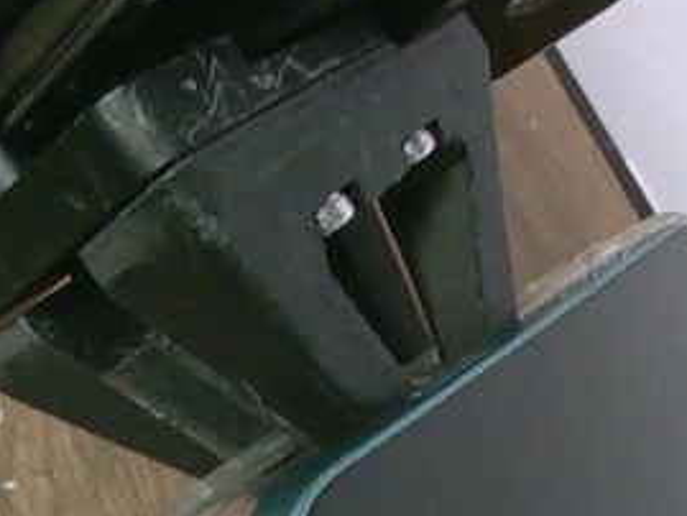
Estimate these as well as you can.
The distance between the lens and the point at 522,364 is 12.8 cm.
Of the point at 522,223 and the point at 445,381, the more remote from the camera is the point at 522,223.
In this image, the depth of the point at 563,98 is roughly 58.8 cm.
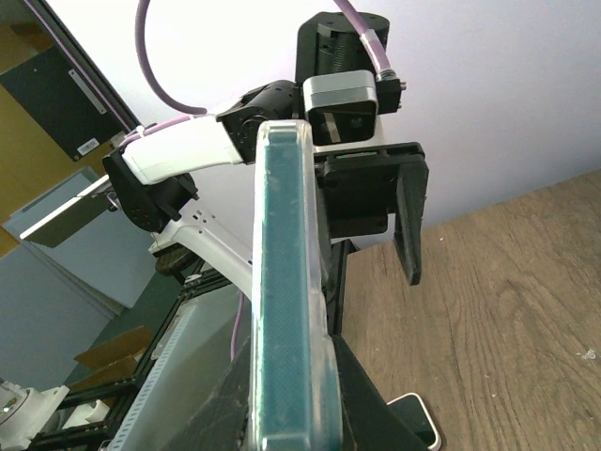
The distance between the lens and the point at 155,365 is 88.2 cm.
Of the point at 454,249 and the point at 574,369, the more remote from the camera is the point at 454,249.
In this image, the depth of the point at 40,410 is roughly 89.3 cm.
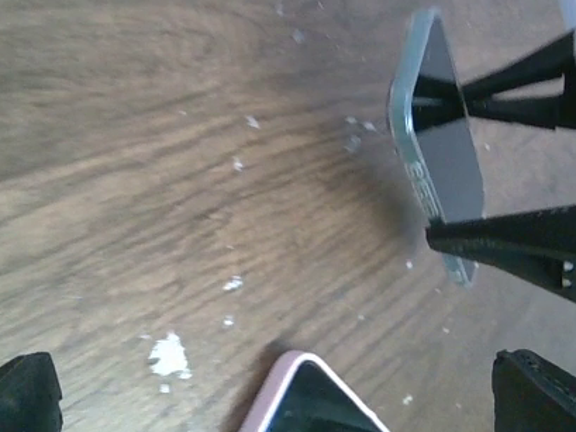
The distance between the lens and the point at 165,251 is 21.7 cm.
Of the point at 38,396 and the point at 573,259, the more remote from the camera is the point at 573,259.
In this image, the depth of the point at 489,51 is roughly 46.6 cm.
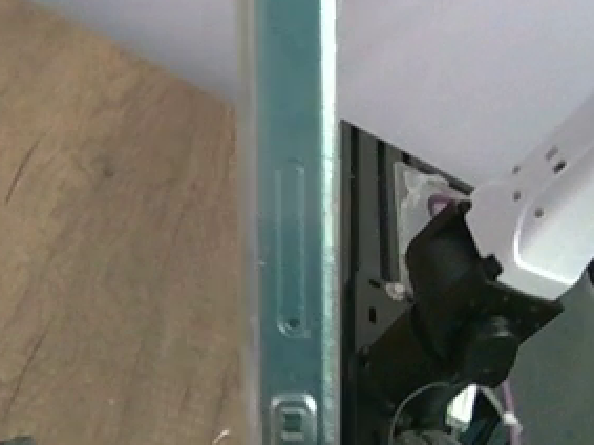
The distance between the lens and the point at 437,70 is 78.2 cm.
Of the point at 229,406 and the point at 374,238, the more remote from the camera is the point at 374,238.
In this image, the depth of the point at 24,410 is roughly 43.3 cm.
